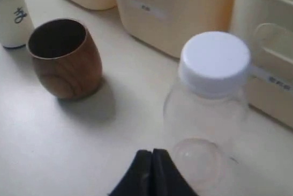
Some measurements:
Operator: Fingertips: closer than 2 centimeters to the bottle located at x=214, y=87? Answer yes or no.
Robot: no
